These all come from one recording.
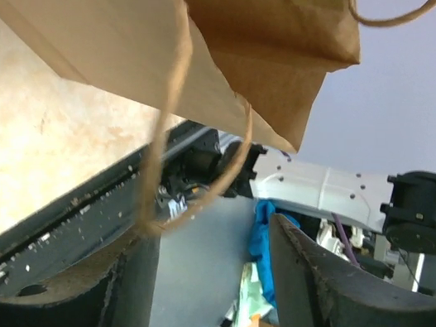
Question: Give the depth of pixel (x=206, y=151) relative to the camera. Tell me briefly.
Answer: Relative to the camera, pixel (x=206, y=151) sits at a depth of 62.7cm.

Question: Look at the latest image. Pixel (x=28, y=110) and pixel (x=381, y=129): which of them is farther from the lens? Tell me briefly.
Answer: Comparing how far pixel (x=28, y=110) and pixel (x=381, y=129) are from the camera, the farther is pixel (x=381, y=129).

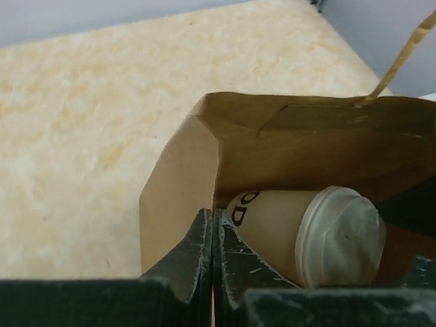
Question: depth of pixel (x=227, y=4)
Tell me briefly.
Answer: From the lens, pixel (x=227, y=4) is about 73.5cm away.

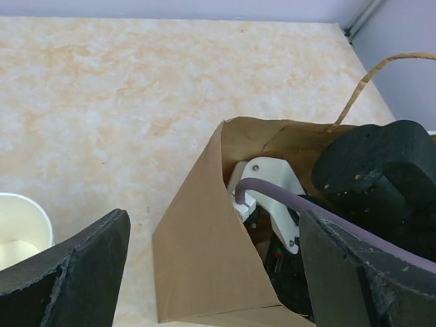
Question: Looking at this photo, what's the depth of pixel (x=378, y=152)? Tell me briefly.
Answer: In this image, the depth of pixel (x=378, y=152) is roughly 20.7cm.

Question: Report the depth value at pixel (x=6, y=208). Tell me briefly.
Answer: The camera is separated from pixel (x=6, y=208) by 33.3cm.

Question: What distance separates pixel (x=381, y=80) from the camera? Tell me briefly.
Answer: The estimated depth of pixel (x=381, y=80) from the camera is 91.9cm.

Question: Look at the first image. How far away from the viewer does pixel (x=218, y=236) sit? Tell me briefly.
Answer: Pixel (x=218, y=236) has a depth from the camera of 79.8cm.

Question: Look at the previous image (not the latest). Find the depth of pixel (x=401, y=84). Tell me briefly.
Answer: The estimated depth of pixel (x=401, y=84) from the camera is 76.2cm.

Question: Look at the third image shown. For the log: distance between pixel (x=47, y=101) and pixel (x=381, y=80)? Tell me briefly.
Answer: Measured point to point, pixel (x=47, y=101) and pixel (x=381, y=80) are 78.4cm apart.

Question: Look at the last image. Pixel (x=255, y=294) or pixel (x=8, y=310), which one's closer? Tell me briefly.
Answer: Weighing pixel (x=8, y=310) against pixel (x=255, y=294) for camera distance, the nearer is pixel (x=8, y=310).

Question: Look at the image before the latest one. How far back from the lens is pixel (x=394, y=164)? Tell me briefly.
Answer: The range from the camera to pixel (x=394, y=164) is 26.6cm.

